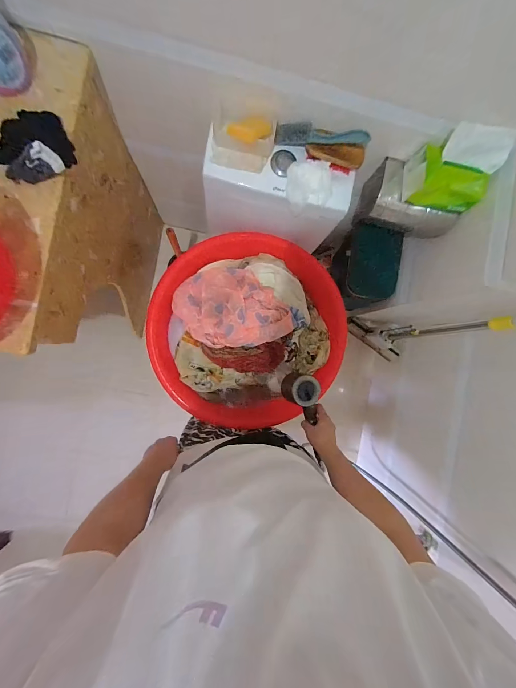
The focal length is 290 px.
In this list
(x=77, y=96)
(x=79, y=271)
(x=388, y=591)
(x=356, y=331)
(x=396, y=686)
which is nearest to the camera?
(x=396, y=686)

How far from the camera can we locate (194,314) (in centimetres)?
78.0

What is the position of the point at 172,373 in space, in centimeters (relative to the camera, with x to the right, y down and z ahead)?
(-23.5, 7.9, 80.9)

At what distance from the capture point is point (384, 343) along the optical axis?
1190mm

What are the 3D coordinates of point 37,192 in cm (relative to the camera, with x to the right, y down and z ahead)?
(-40.1, -27.7, 53.8)

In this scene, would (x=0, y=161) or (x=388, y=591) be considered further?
(x=0, y=161)

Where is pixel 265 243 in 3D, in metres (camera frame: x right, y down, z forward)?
(0.022, -0.287, 0.833)

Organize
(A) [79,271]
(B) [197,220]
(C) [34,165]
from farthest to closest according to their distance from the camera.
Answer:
(B) [197,220], (A) [79,271], (C) [34,165]

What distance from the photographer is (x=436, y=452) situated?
988 mm

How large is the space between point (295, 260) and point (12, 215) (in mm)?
637

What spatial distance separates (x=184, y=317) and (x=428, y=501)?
1.005 meters

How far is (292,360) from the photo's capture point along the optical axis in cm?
85.4

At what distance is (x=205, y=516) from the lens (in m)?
0.285

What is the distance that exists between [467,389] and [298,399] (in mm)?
582

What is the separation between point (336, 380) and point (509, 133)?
3.935ft

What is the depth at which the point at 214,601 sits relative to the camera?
0.700ft

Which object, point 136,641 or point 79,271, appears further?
point 79,271

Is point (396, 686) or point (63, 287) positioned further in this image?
point (63, 287)

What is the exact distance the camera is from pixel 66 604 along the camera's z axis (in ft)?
0.792

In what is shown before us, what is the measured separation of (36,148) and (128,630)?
65.3 centimetres

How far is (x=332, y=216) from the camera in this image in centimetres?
75.8

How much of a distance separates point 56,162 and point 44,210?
0.087m

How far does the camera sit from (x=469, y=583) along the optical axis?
798 mm
